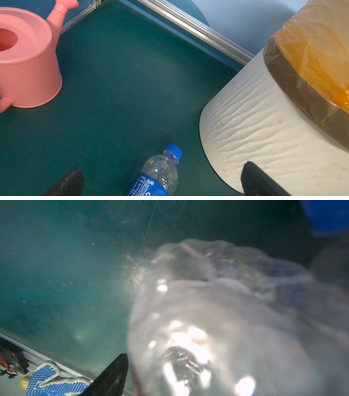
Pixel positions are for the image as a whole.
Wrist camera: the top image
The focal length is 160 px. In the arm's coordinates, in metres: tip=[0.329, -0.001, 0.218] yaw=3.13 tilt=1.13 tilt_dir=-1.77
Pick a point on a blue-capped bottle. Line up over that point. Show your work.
Blue-capped bottle: at (152, 180)
Where the gripper would land: (109, 194)
Gap right in the picture ~ 0.051 m
Gap up in the picture ~ 0.015 m
Picture right, in the arm's axes = (cos(yaw), sin(yaw)) = (cos(3.13), sin(3.13)) = (-1.000, 0.012)
Picture up, in the arm's axes = (-sin(yaw), cos(yaw)) = (-0.012, -1.000)
Move = gap right * picture right + gap up * picture up = 0.051 * (-1.000, 0.012) + 0.015 * (-0.012, -1.000) = (-0.051, -0.014) m
Goal = tip + move = (0.329, -0.001) + (-0.051, -0.014) = (0.278, -0.015) m
Length of the move = sqrt((-0.051)**2 + (-0.014)**2) = 0.053 m
Lined up to begin with (within 0.02 m)? 0.053 >= 0.02, so no
